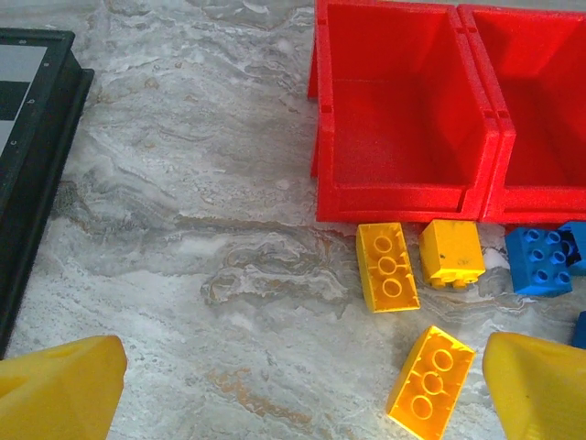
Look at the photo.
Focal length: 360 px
Input: If the camera were rotated 180 degrees about its viewing axis, would the studs-up blue brick at [536, 256] appear to the right of the gripper?
Output: No.
Input: If a finger tracing straight across the picture must touch the blue lego at [572, 233] before the yellow brick at [389, 289], does it start from the left or right?
Output: Right.
Input: Should a gripper that must stay clear of the blue lego at [572, 233] avoid moving left from the yellow brick at [389, 289], as seen by the camera?
Output: No.
